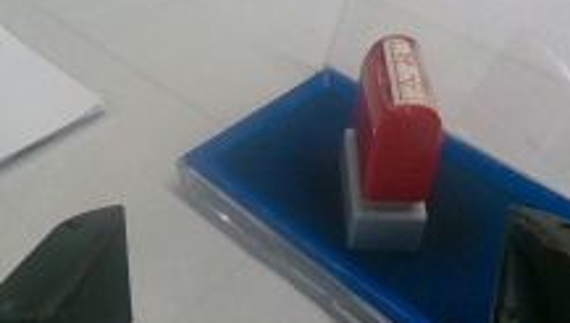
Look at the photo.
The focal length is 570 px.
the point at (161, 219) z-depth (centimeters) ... 21
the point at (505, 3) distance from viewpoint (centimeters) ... 23
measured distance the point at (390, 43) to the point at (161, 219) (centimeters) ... 10
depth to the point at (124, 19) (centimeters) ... 32
